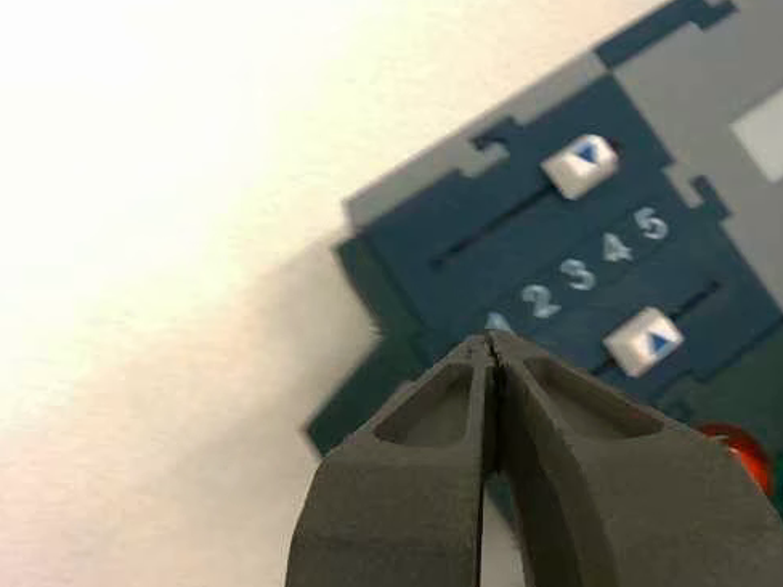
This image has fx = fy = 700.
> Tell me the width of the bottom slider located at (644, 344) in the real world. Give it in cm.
2.0 cm.
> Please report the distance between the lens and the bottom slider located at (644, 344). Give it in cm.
20.5 cm.
